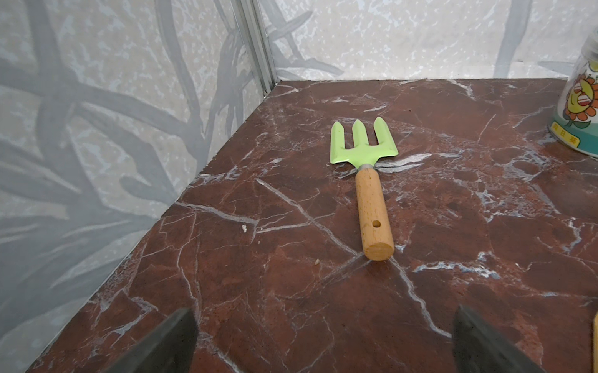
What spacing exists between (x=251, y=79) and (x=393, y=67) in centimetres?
25.4

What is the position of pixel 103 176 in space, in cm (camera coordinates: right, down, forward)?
(-20.3, -1.0, 29.1)

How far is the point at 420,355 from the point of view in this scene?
14.9cm

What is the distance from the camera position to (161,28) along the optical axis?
0.323 meters

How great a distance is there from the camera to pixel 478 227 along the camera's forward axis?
192 millimetres

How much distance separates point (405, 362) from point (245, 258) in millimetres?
135

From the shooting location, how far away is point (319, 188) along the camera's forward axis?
10.22 inches

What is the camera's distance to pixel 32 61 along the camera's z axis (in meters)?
0.232

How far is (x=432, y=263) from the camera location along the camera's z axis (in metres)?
0.183

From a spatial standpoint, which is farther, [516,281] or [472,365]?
[516,281]

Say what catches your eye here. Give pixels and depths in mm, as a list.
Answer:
- small garden fork (368, 185): 216 mm

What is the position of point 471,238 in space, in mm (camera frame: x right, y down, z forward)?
(133, 37, 188)

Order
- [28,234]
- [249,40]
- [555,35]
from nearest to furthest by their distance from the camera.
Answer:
[28,234] < [555,35] < [249,40]

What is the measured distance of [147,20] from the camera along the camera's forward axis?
30.6cm

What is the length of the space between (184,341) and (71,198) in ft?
0.826

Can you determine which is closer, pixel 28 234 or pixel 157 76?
pixel 28 234

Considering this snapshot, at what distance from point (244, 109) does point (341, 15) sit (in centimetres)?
22.1

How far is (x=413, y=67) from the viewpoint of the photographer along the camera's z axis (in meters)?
0.398
